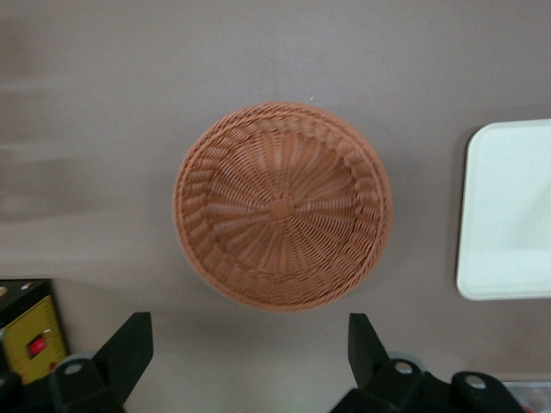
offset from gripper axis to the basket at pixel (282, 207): 0.8 in right; 0.1 in up
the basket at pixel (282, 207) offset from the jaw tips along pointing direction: 12.9 in
